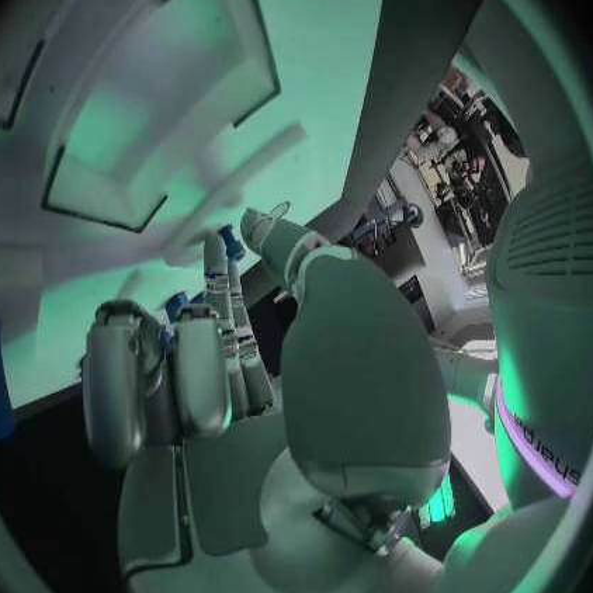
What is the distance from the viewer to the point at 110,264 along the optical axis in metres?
0.074

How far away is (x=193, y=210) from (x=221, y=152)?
3.3cm

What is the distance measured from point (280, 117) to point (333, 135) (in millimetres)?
56

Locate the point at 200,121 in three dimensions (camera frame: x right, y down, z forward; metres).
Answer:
(-0.029, -0.044, 0.045)

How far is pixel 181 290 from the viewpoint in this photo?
0.161 meters

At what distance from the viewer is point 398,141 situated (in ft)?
0.637

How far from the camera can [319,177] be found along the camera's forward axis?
0.530 ft

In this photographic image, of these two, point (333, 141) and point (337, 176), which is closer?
point (333, 141)

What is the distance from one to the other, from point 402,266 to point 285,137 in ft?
4.874

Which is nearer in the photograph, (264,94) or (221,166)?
(264,94)

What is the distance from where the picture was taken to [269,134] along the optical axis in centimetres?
8.4

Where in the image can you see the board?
(159, 93)

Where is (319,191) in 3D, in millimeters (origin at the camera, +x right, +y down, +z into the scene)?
(25, -88, 189)

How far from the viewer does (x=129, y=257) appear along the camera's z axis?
0.084m

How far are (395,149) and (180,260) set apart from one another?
0.279 m

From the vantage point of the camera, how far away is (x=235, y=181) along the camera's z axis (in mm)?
97

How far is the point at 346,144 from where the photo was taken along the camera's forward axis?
139mm

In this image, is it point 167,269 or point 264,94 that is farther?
point 167,269
